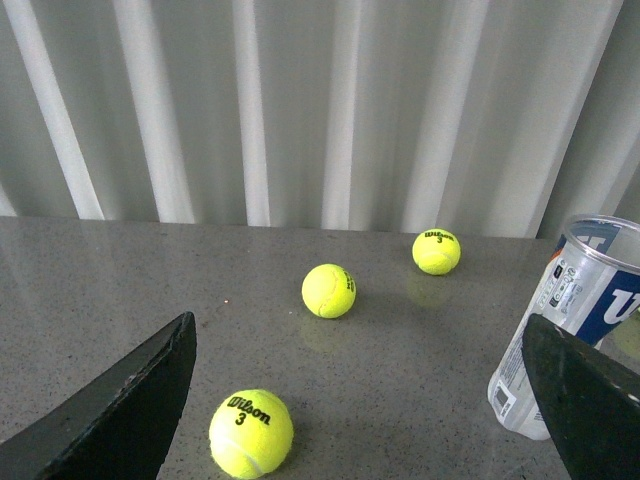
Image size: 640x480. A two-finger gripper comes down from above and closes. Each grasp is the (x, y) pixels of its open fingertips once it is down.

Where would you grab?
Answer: [[296, 292], [360, 291]]

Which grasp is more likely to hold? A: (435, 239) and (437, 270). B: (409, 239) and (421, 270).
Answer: A

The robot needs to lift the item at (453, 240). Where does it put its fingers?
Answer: [[408, 251], [463, 255]]

